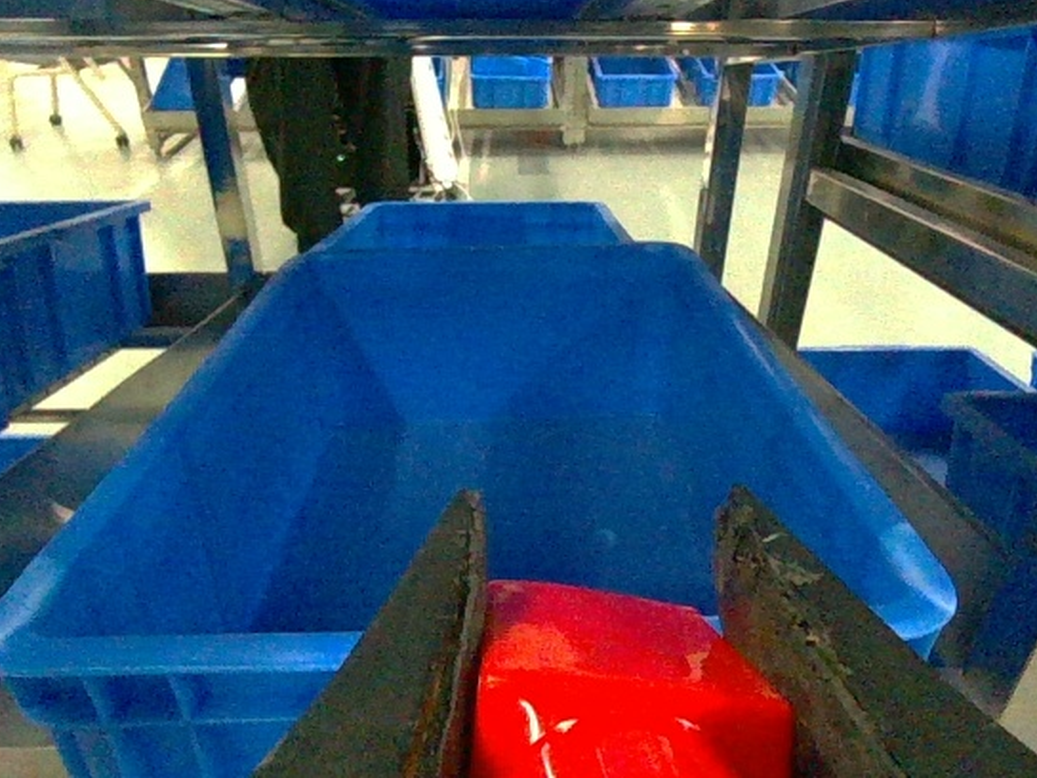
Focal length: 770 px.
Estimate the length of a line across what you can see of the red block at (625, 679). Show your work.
Physical span ~ 3.0 cm
Edge pixels: (479, 679), (765, 679)
Span in pixels = 765 - 479 = 286 px
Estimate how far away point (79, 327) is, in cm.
92.2
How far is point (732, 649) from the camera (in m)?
0.09
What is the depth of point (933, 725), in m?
0.06
